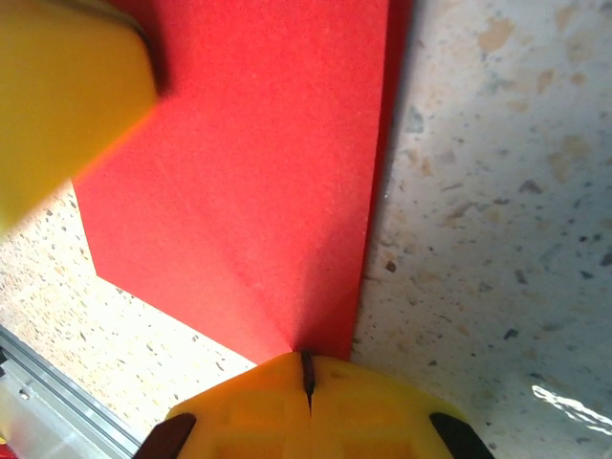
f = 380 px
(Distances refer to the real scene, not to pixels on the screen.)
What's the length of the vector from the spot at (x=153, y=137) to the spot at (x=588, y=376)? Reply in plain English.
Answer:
From the spot at (x=153, y=137) to the spot at (x=588, y=376) it is 9 centimeters.
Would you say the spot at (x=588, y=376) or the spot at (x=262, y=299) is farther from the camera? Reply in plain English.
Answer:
Of the spot at (x=588, y=376) and the spot at (x=262, y=299), the more distant from the viewpoint is the spot at (x=262, y=299).
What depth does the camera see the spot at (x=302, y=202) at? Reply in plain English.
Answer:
The range from the camera to the spot at (x=302, y=202) is 7 centimeters.
